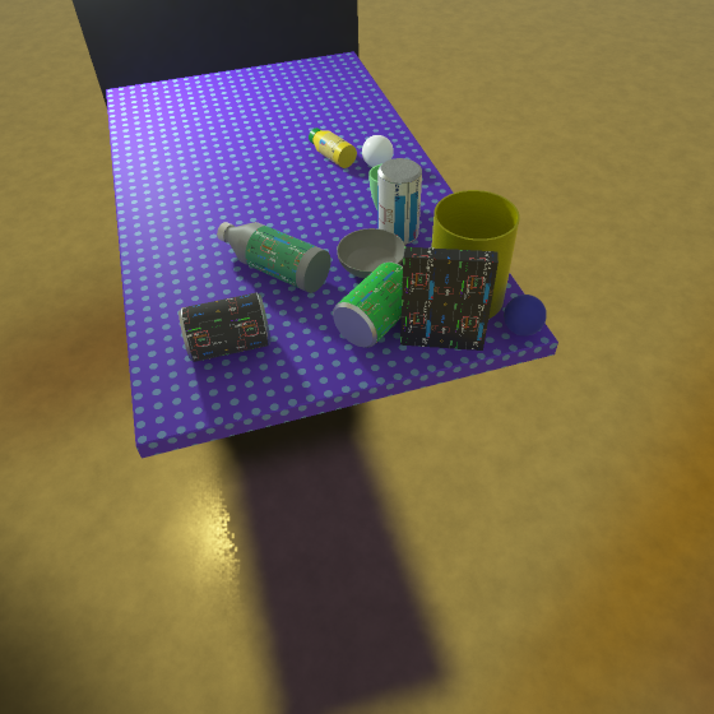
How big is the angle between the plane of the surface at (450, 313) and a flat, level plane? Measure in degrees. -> 90
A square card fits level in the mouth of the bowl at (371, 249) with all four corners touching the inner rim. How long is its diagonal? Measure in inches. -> 4.0
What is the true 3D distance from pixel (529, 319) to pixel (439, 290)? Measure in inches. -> 5.5
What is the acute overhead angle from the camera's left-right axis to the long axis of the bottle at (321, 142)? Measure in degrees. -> 51
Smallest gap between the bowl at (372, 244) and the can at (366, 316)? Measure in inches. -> 0.5
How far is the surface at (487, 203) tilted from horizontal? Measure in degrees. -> 90
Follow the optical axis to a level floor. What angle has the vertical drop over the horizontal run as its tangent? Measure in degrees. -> 48
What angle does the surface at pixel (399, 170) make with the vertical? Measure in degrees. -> 90
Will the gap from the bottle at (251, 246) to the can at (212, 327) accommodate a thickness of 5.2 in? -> no
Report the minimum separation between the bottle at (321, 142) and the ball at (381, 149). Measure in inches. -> 0.4
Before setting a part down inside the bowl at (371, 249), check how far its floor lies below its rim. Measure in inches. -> 1.0
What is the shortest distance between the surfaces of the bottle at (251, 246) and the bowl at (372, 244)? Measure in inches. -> 0.5
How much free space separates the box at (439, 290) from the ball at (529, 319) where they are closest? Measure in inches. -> 1.2
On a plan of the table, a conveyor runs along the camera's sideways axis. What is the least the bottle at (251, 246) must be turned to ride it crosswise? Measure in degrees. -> 55
